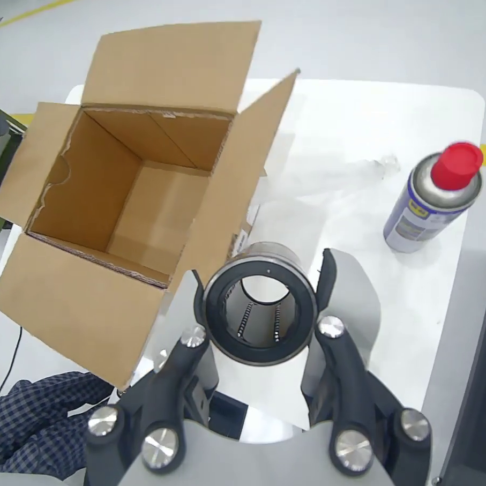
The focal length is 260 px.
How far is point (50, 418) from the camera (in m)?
0.703
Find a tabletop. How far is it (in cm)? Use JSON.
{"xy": [363, 118], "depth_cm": 43.9}
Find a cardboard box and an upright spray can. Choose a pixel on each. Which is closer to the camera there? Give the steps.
Cardboard box: pixel (164, 197), depth ≈ 51.5 cm
Upright spray can: pixel (429, 209), depth ≈ 24.4 cm
Compare the depths: 24.4 < 51.5
Closer to the camera: upright spray can
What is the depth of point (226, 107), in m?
0.313
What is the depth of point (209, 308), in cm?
10.9
